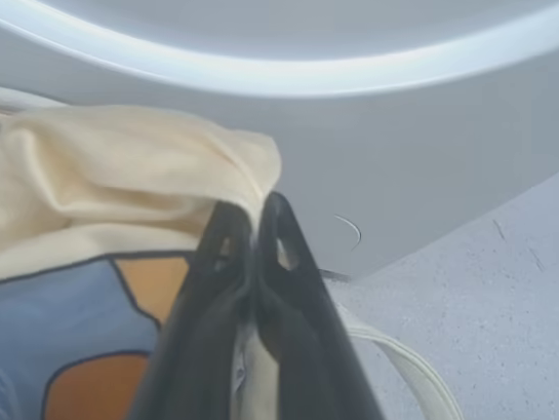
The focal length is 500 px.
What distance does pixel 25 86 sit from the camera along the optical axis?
0.289 meters

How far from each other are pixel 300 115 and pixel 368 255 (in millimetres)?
241

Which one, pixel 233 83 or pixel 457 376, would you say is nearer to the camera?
pixel 233 83

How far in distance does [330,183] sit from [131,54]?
17.3cm

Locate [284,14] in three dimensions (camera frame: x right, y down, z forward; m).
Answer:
(0.002, -0.102, 0.258)

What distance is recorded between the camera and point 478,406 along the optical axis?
0.570 metres

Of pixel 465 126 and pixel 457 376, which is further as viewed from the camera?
pixel 457 376

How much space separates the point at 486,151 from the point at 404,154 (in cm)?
5.1

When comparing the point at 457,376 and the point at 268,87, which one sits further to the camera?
the point at 457,376

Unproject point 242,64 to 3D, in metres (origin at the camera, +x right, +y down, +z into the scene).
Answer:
(-0.022, -0.083, 0.283)

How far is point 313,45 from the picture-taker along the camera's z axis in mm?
273

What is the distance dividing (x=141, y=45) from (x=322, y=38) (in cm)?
10.2

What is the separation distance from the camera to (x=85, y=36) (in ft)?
0.872

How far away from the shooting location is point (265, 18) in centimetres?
26.2

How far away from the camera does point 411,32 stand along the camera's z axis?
259 mm

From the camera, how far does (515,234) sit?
0.707m

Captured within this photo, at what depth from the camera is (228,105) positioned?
0.295 metres

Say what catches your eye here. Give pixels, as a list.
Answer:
- clothes [105,193]
